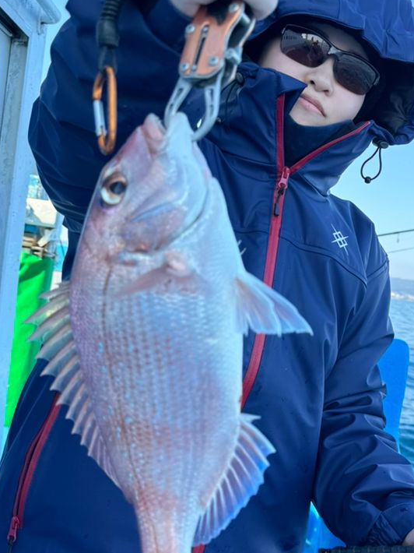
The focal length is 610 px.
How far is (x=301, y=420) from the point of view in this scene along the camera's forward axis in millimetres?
1799

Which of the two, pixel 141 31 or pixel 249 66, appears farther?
pixel 249 66

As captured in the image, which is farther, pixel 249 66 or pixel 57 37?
pixel 249 66

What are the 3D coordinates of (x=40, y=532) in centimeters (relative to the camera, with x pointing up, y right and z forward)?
(-68, -44, 164)

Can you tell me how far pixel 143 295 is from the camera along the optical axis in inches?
48.4

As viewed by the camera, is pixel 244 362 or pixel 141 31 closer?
pixel 141 31

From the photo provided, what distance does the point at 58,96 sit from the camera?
56.9 inches

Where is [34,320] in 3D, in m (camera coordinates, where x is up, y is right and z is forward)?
(-0.09, -0.35, 1.31)

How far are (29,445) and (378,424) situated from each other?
1096 mm

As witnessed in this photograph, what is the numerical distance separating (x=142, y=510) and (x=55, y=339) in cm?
41

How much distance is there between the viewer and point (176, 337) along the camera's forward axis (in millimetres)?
1223

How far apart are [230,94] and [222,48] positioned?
2.94 ft

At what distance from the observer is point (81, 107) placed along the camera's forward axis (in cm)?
140

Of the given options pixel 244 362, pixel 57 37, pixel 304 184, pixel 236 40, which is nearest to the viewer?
pixel 236 40

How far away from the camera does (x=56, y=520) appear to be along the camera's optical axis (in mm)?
1628

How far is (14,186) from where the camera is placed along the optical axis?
12.8 ft

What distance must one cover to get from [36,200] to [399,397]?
6140 millimetres

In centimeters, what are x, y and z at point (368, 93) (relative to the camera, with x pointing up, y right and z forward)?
(79, 70, 261)

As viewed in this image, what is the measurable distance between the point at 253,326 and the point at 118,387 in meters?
0.30

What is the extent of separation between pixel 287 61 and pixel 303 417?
1.24 meters

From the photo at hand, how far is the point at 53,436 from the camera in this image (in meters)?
1.69

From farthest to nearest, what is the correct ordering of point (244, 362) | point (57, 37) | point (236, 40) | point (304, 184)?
point (304, 184) > point (244, 362) > point (57, 37) > point (236, 40)

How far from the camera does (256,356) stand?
5.68 feet
